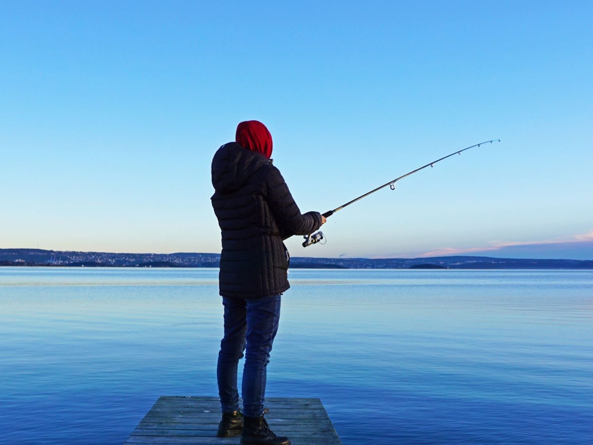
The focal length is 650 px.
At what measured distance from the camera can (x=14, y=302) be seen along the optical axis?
40123mm

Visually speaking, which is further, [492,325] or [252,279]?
[492,325]

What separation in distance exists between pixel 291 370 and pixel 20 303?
97.1ft

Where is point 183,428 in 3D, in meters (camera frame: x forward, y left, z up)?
(5.92, 1.05, -1.92)

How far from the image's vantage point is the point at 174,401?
7.23 metres

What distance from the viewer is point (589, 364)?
1627 centimetres

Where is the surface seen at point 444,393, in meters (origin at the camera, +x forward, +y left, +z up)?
(12.31, -2.80, -3.25)

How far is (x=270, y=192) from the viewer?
4.88 m

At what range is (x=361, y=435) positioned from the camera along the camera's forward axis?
361 inches

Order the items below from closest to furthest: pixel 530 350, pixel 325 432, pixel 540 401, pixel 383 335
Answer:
pixel 325 432
pixel 540 401
pixel 530 350
pixel 383 335

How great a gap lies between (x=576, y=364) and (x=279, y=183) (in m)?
14.0

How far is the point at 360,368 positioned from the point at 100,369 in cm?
606

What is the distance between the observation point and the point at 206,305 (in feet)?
133

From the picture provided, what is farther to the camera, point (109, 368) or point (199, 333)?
point (199, 333)

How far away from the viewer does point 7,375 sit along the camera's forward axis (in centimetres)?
1372

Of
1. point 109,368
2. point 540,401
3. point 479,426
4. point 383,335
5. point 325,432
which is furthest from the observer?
point 383,335

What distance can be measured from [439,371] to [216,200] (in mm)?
11016

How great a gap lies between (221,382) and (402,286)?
248 ft

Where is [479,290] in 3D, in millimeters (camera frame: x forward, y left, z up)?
(67644, -18785, -7045)

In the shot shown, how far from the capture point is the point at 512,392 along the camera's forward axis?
1239 cm

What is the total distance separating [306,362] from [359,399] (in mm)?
4670

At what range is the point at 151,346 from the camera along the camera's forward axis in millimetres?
18988

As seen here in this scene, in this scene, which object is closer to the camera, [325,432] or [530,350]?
[325,432]
